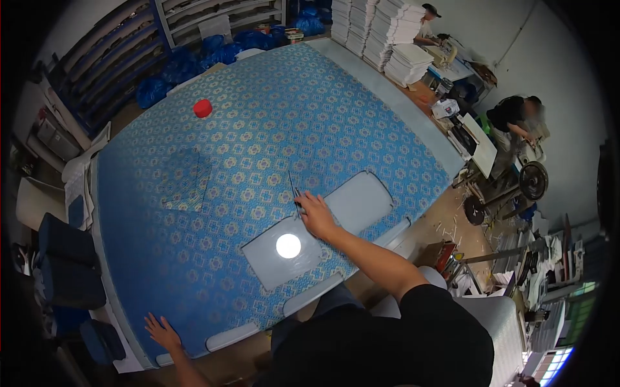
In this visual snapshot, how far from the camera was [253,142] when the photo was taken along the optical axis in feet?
2.334

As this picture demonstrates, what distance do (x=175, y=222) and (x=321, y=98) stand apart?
0.778 meters

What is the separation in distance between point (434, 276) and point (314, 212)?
109.5 cm

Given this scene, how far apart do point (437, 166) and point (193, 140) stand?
1.035 meters

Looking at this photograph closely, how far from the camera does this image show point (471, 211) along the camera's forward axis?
1532 millimetres

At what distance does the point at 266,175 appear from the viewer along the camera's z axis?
66.5cm

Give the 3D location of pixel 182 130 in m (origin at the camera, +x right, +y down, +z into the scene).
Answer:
(-0.566, -0.266, 0.716)

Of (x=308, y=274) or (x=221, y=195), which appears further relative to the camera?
(x=221, y=195)

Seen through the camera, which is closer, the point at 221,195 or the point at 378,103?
the point at 221,195

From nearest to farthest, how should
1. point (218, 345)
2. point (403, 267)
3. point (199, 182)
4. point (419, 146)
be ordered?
point (403, 267) < point (218, 345) < point (199, 182) < point (419, 146)

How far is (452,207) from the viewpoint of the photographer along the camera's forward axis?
5.177 feet

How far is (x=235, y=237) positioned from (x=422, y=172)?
0.733m

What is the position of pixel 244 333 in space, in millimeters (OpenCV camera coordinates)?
(-202, 439, 471)

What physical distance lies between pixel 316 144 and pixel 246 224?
1.245 ft

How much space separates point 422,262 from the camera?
1.238m

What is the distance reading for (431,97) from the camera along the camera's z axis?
0.898m

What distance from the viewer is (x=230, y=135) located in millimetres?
718

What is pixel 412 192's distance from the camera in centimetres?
67.5

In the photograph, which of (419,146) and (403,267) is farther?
(419,146)

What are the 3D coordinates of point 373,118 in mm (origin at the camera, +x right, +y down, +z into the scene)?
(272, -317, 792)

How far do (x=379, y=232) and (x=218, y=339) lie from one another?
0.648 meters

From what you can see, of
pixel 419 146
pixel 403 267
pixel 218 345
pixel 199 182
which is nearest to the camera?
pixel 403 267

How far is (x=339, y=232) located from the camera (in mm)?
516
